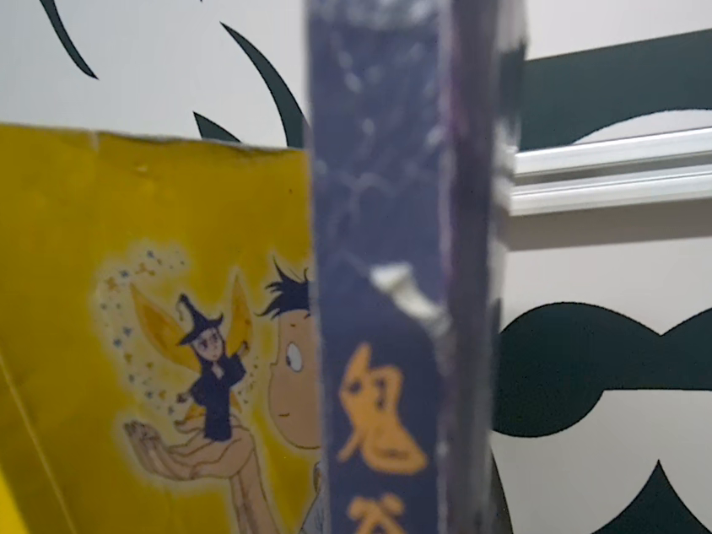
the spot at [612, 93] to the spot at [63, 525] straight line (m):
0.295
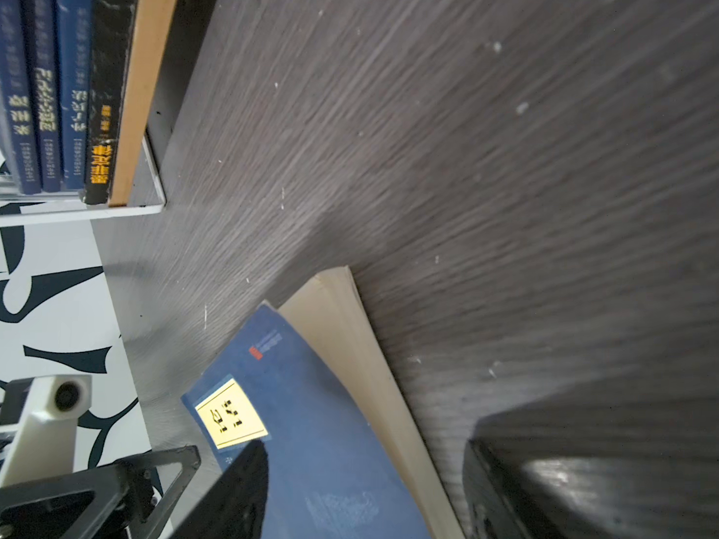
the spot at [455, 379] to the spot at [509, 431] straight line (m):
0.018
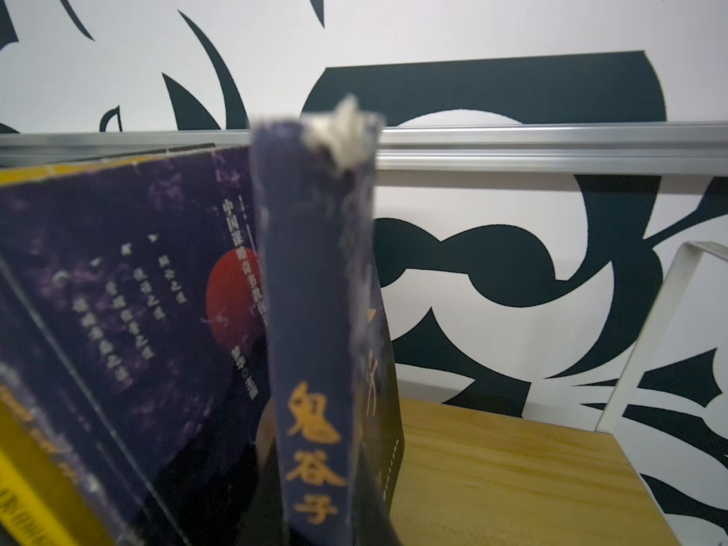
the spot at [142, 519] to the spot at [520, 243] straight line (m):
0.318
